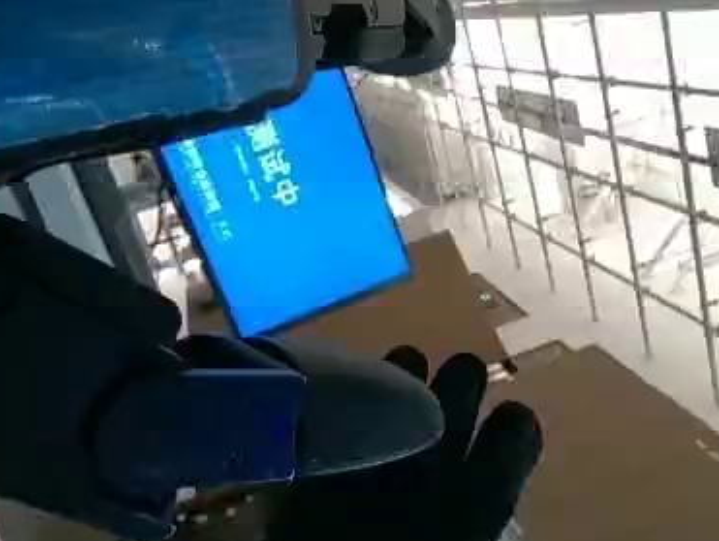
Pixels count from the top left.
(1) In terms of distance to the camera, which is greater: point [371, 324] or point [345, 256]?
Solution: Point [371, 324]
(2) How far is point [318, 132] from where the picture was taken?
Solution: Approximately 1.32 m
(3) does point [392, 245] sit further than 3.5 m away from the lens
Reply YES or NO.
Solution: NO
(4) distance from camera to point [338, 94]?
Solution: Approximately 1.31 m
(5) Roughly how far is point [392, 245] from point [280, 284] in the actual scene?
Solution: Approximately 0.22 m
(6) Taking 0.93 m as the threshold, is point [243, 247] beyond it from the camera? Reply YES or NO.
Solution: YES
(7) How far away from the viewer does point [280, 284] sit?
Solution: Approximately 1.36 m
(8) Find the distance between point [338, 94] and point [371, 324].
Solution: Approximately 2.52 m
